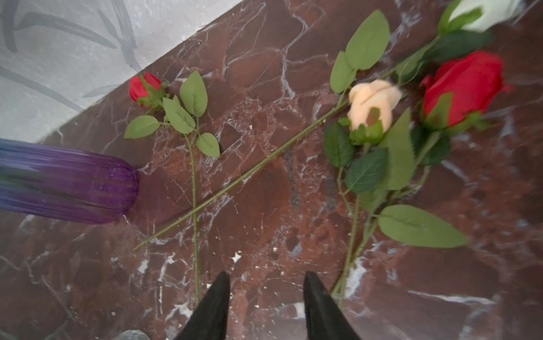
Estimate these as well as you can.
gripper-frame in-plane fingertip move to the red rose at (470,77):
Right 6.8 in, up 3.2 in
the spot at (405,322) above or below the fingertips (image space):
Below
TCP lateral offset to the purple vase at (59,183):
Left 10.0 in
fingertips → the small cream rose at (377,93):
7.4 in
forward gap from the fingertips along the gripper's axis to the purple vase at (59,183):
5.9 in
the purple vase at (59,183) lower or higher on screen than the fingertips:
Higher
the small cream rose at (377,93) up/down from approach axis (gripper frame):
Up 2.6 in
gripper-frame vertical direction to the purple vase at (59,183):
Down
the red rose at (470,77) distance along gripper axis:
4.3 in
